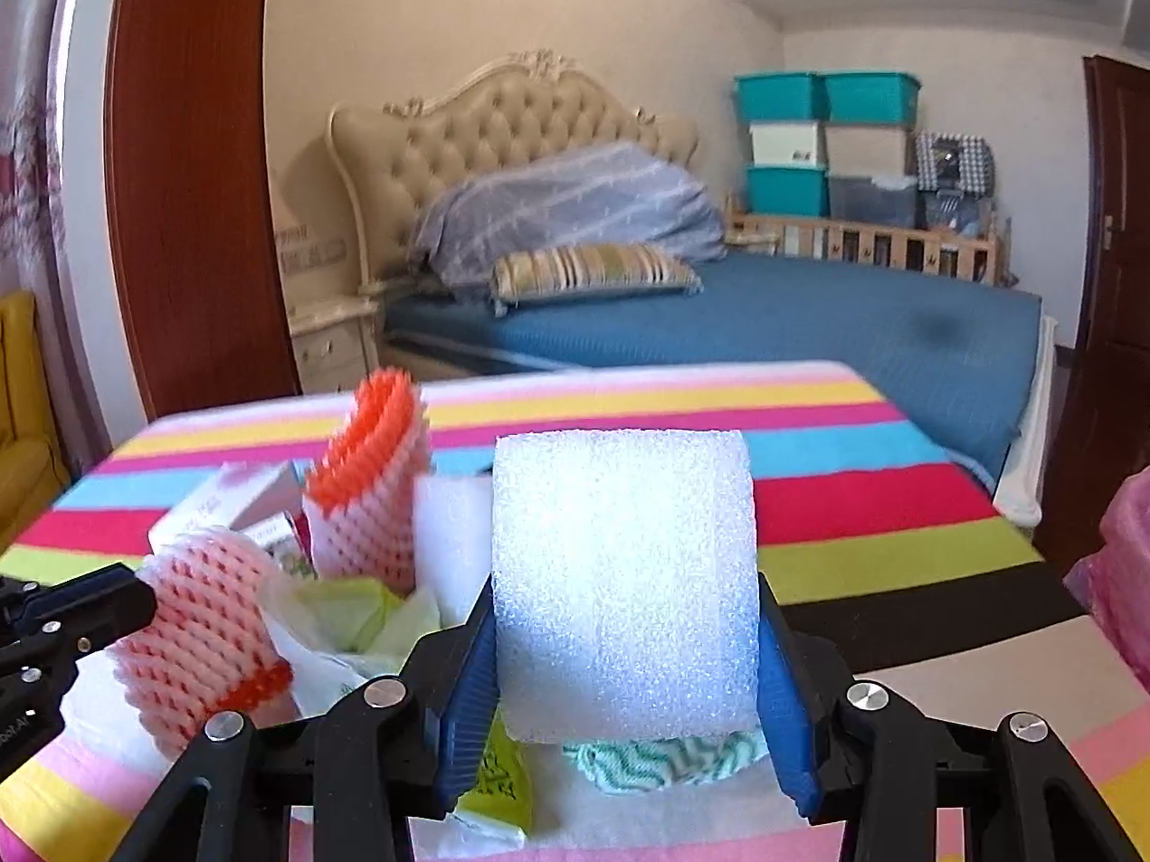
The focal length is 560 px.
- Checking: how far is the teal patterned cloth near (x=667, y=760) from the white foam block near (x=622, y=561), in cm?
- Estimated: 7.4 centimeters.
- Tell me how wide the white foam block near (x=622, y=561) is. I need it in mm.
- Approximately 54 millimeters.
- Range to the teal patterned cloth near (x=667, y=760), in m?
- About 0.143 meters from the camera.
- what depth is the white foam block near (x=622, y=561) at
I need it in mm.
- Looks like 112 millimeters.
